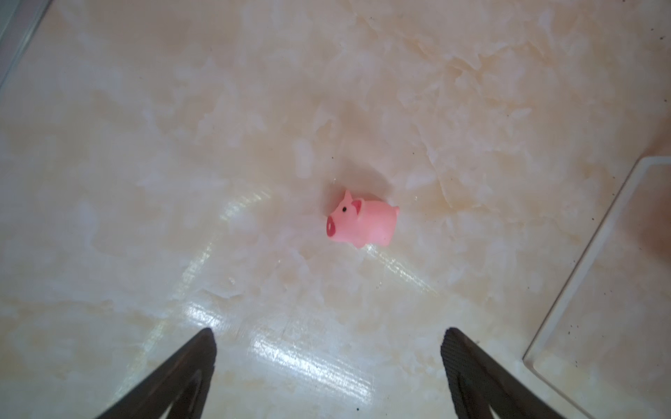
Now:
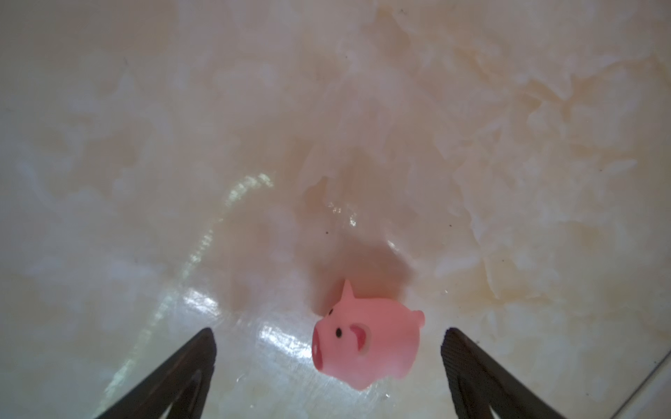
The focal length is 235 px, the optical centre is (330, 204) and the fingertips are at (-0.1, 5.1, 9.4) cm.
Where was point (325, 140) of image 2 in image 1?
[329, 96]
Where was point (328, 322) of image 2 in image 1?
[337, 208]
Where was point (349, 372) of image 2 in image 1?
[351, 233]
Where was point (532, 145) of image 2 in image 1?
[460, 99]
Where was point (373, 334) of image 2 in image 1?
[365, 206]
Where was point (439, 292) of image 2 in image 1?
[410, 202]
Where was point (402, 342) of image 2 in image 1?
[384, 216]
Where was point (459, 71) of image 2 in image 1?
[408, 53]
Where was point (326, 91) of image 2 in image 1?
[328, 65]
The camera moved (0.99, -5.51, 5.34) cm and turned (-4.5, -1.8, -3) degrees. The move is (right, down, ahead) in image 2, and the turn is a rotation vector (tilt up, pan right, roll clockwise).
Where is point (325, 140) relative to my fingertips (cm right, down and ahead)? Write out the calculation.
In image 1: (329, 96)
Lens distortion: small, but non-square pixels can throw off triangulation
Estimated depth ≈ 9.9 cm
Right of the camera ≈ -0.2 cm
Down from the camera ≈ -2.5 cm
Offset = (right, down, depth) - fingertips = (-0.2, -2.5, 9.9) - (-0.1, 5.1, 9.4) = (-0.1, -7.6, 0.5) cm
Between the fingers? no
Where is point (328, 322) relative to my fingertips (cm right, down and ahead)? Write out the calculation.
In image 1: (337, 208)
Lens distortion: small
Without the rotation = (337, 208) rotated by (4.5, 1.8, 3) degrees = (345, 190)
Disparity in y = 190 - 322 = -132 px
Pixels from centre = 190 - 204 = -14 px
Depth = (focal length · move down - pixels from centre · move ahead) / disparity = (235 · (-5.51) - (-14) · 5.34) / (-132) = (-1294.85 - (-74.76)) / (-132) = -1220.09 / (-132) = 9.2 cm
Right of the camera ≈ -0.1 cm
Down from the camera ≈ 4.3 cm
Offset = (right, down, depth) - fingertips = (-0.1, 4.3, 9.2) - (-0.1, 5.1, 9.4) = (0.0, -0.8, -0.2) cm
Between the fingers? yes
